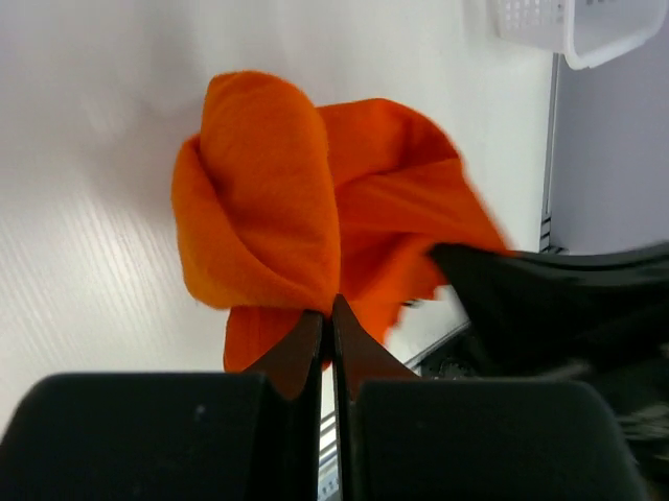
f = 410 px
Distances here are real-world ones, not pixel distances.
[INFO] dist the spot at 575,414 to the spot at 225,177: 17.6 cm
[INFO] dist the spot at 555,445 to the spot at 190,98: 34.1 cm
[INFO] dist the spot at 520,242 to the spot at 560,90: 24.3 cm
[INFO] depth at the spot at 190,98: 31.7 cm
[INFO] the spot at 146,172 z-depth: 31.3 cm
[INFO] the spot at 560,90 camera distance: 62.8 cm
